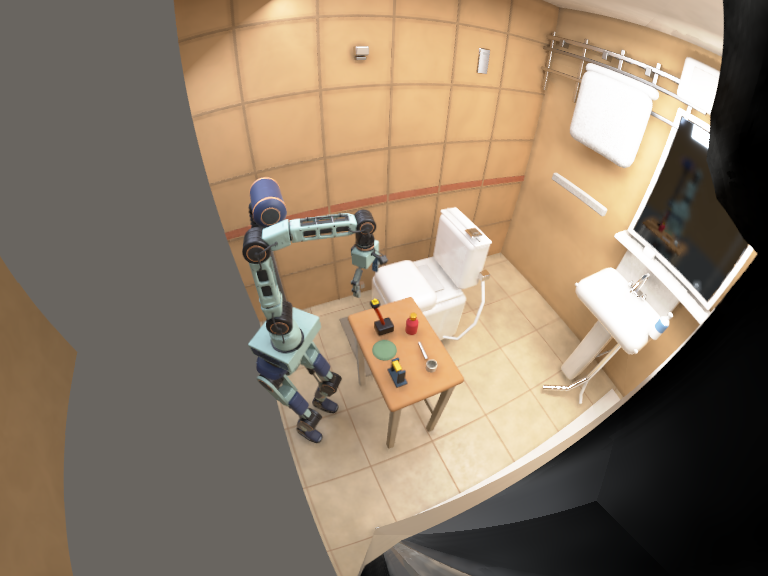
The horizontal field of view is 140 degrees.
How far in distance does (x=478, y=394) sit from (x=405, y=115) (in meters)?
2.055

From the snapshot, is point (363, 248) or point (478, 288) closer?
point (363, 248)

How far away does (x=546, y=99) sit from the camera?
2085 mm

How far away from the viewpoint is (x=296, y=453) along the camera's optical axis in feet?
6.126

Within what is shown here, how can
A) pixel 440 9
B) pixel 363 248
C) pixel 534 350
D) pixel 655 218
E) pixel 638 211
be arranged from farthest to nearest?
pixel 534 350, pixel 638 211, pixel 655 218, pixel 440 9, pixel 363 248

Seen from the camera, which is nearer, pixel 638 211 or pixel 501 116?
pixel 638 211

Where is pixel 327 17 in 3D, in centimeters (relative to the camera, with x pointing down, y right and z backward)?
(-145.8, -30.5, -123.7)

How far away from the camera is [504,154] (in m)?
2.412

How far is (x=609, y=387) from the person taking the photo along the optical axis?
2182mm

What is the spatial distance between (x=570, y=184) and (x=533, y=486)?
243.3 centimetres

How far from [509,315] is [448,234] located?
1.146m

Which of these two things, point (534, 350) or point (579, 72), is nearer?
point (579, 72)

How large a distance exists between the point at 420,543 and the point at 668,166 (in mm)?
2242

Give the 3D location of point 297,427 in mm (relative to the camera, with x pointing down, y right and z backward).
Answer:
(947, -587, -1940)

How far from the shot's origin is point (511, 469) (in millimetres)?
1776

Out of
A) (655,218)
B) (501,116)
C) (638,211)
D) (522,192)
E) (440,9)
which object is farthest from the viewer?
(522,192)

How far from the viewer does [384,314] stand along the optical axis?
1.710 m

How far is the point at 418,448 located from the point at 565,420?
3.879ft

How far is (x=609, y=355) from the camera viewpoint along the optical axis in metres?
1.784

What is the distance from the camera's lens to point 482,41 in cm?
161.6

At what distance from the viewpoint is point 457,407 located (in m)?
2.140

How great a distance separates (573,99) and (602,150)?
0.547m

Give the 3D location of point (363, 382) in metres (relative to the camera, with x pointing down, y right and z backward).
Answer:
(0.687, -0.149, -2.216)
